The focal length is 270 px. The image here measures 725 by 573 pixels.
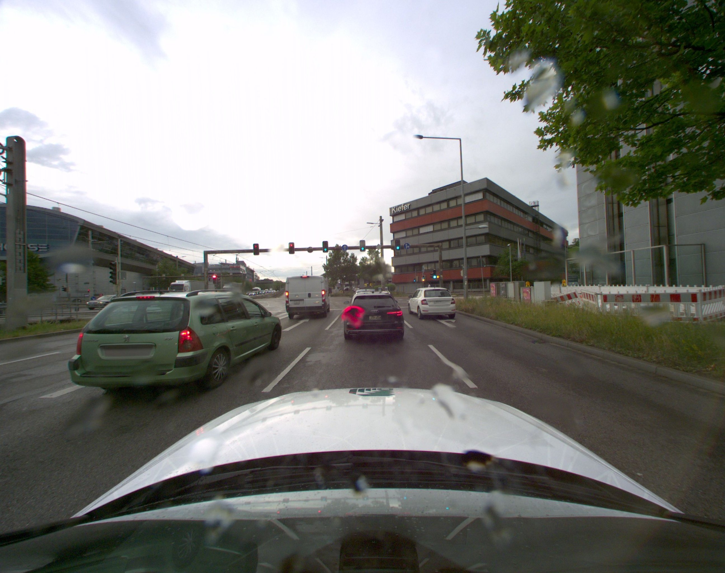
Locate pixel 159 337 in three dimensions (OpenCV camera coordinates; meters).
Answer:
(-2.73, 0.67, 3.57)

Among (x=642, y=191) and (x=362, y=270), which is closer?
(x=642, y=191)

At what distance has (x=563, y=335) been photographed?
714cm

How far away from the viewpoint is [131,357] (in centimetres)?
355

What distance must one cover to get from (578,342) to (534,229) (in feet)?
240

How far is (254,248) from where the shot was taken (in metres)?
24.8

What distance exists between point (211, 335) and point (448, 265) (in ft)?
177

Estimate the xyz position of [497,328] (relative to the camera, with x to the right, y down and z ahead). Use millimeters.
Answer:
(4459, 1480, 9288)

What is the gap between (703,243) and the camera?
50.1ft

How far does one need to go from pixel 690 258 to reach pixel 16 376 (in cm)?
2803

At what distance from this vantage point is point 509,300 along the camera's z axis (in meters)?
13.0

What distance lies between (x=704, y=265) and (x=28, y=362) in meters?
28.1

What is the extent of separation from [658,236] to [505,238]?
123 ft

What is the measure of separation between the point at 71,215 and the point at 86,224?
7.69 ft

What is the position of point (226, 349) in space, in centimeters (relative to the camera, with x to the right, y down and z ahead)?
(-240, 109, 460)

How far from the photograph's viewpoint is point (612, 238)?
68.8ft

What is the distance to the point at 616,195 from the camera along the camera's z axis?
6067mm

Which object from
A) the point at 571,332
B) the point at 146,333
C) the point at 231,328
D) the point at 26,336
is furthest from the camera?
the point at 26,336

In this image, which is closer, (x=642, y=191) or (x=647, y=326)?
(x=642, y=191)

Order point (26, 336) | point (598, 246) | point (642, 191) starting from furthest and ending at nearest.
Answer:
point (598, 246) → point (26, 336) → point (642, 191)

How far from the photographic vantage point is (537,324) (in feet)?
28.1

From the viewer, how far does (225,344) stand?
4.37 meters

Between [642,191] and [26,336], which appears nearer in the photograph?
[642,191]
